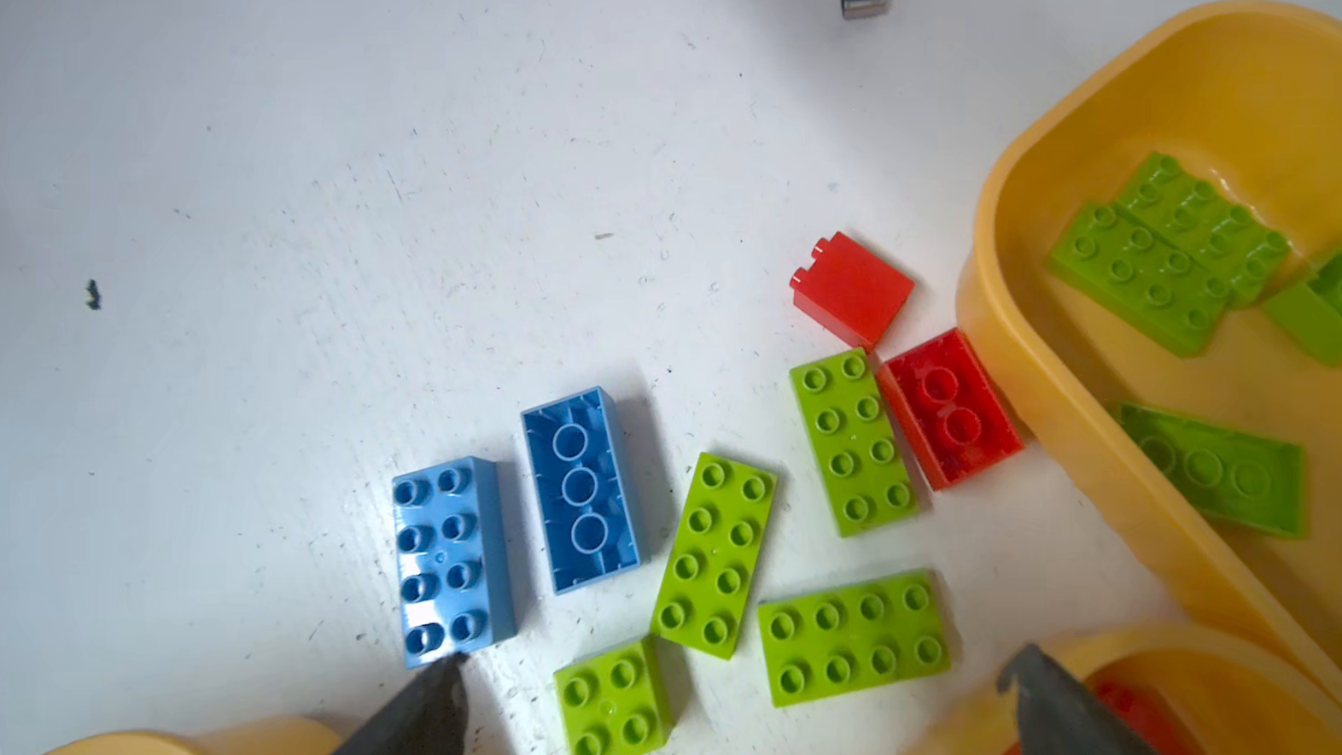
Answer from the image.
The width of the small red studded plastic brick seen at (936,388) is 36 millimetres.
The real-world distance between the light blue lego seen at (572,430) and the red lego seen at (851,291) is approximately 121 millimetres.
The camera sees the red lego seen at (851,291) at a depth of 233 millimetres.
